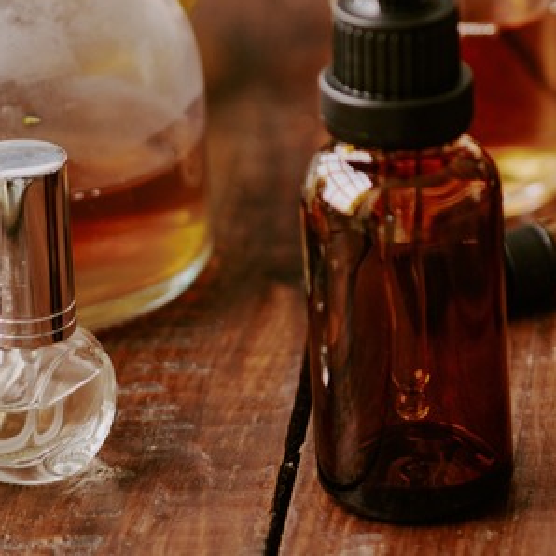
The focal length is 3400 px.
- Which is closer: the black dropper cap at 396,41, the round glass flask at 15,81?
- the black dropper cap
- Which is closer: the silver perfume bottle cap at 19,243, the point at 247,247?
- the silver perfume bottle cap at 19,243
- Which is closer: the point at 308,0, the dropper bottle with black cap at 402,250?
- the dropper bottle with black cap at 402,250
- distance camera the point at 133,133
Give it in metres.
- Close to 0.621 metres.
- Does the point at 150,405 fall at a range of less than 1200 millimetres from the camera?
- Yes.
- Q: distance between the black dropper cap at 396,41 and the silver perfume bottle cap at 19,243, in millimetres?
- It's about 77 millimetres.
